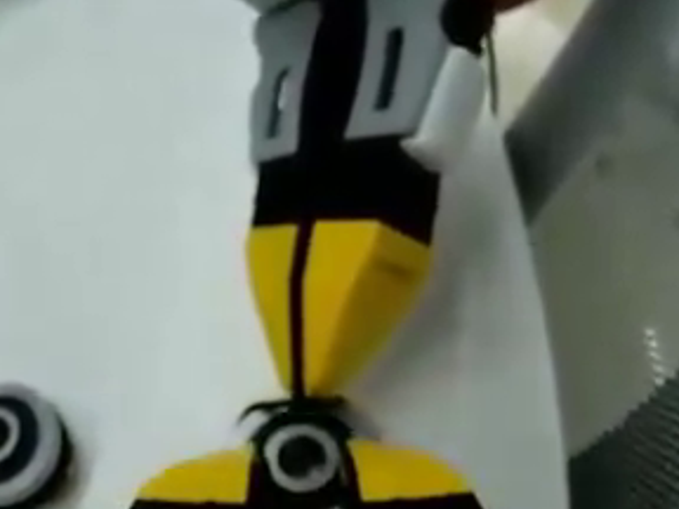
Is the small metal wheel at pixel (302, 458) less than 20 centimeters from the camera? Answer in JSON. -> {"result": true}
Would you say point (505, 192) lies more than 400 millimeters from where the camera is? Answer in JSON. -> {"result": false}
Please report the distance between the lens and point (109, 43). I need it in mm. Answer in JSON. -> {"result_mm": 357}
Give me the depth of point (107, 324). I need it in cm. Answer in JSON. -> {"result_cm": 17.2}
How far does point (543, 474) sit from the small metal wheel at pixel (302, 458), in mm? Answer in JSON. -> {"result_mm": 76}
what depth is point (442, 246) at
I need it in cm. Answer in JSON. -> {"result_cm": 20.5}
